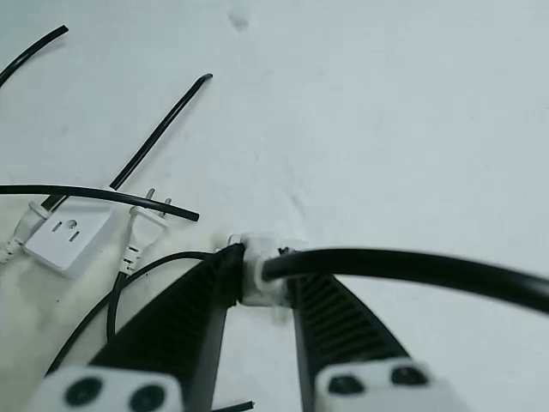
How far into the scene is pixel 35,96, counting from the camera?
A: 12 cm B: 8 cm C: 18 cm D: 28 cm
=> D
Report the depth value at pixel 274,130.
A: 14 cm B: 28 cm
=> B
How much extra distance from the camera does pixel 332,58 have compared with pixel 264,218?
A: 4 cm B: 12 cm C: 7 cm D: 2 cm
=> C
What's the camera's distance to pixel 106,121?
A: 28 cm B: 107 cm C: 54 cm
=> A
What depth does the camera see pixel 477,162 at?
A: 8 cm B: 27 cm C: 51 cm D: 15 cm
=> B
Tell me how far into the scene pixel 462,180 sits, measured from the camera.
A: 27 cm B: 3 cm C: 6 cm D: 13 cm
=> A
